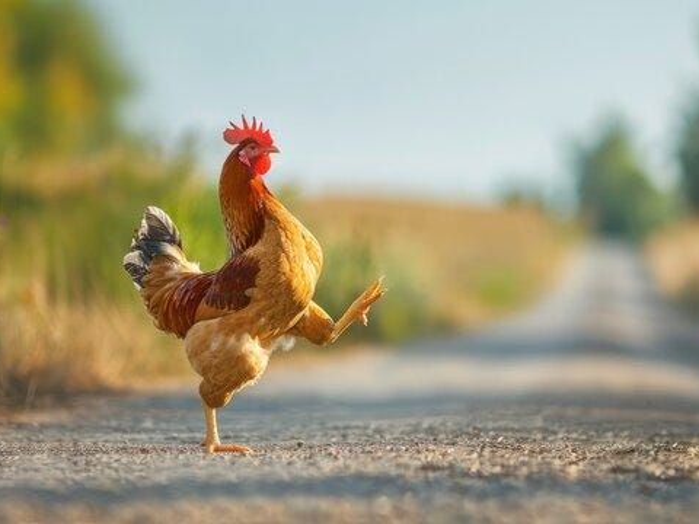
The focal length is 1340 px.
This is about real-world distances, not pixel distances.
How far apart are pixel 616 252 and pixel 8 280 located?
48.3m

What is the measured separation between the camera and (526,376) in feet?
50.0

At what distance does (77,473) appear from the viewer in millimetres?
6387

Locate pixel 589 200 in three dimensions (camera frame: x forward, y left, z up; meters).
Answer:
(76.78, -13.80, 3.57)

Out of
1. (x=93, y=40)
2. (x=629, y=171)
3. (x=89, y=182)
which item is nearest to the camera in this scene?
(x=89, y=182)

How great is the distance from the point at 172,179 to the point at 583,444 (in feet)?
29.2

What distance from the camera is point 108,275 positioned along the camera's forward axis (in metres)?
14.6

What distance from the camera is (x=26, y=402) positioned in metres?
11.2

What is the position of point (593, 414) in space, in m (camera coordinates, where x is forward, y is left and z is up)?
(10.67, -1.95, -1.22)

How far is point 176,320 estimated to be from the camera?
7.67 meters

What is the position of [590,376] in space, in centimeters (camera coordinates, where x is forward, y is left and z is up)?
(1500, -271, -129)

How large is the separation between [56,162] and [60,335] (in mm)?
12086

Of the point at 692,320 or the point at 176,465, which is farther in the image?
the point at 692,320

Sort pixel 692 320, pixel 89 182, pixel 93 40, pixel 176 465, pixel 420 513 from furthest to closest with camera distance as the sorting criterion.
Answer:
pixel 93 40 > pixel 692 320 > pixel 89 182 > pixel 176 465 > pixel 420 513

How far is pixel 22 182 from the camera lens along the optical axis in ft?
75.6

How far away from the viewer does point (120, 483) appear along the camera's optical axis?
6.02 metres

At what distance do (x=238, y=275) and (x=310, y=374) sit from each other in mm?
8251

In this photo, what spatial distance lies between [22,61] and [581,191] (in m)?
36.5

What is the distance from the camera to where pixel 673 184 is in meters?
45.3

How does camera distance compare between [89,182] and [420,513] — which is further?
[89,182]

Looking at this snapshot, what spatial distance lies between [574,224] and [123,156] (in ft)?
164

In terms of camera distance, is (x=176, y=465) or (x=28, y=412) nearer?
(x=176, y=465)

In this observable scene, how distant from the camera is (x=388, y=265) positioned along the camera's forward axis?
2262 centimetres
